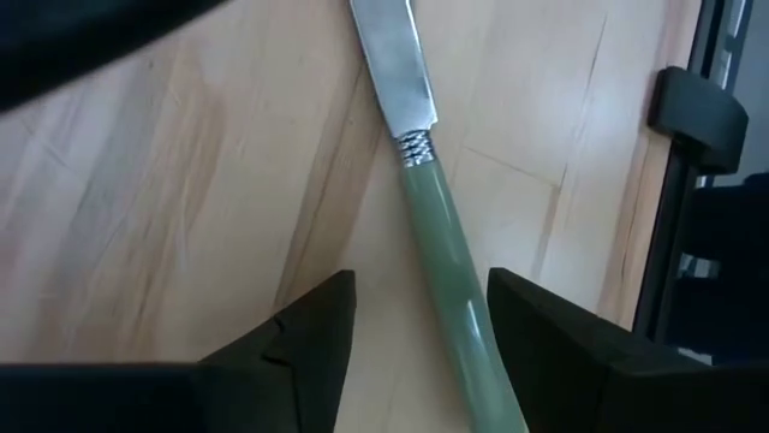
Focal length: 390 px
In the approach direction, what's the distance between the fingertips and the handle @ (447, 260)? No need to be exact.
1 centimeter
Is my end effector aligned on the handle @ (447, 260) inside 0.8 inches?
yes
